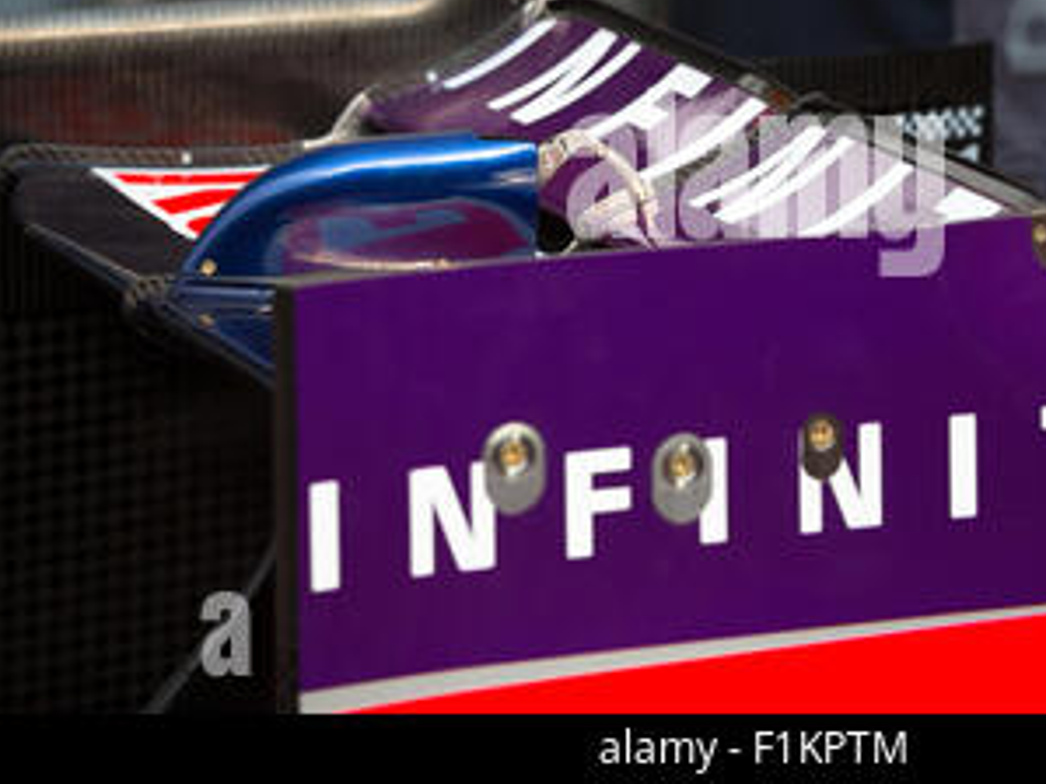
### Of the metal screw at (516, 467) and the white decal at (568, 78), which lies nearer to the camera?
A. the metal screw
B. the white decal
A. the metal screw

### How wide do my fingers need to spread to hold the metal screw at (516, 467)?
A. 0.01 m
B. 0.04 m
C. 0.02 m
D. 0.09 m
C. 0.02 m

### What's the overall length of the metal screw at (516, 467)?
A. 0.03 m
B. 0.08 m
C. 0.05 m
D. 0.02 m
A. 0.03 m

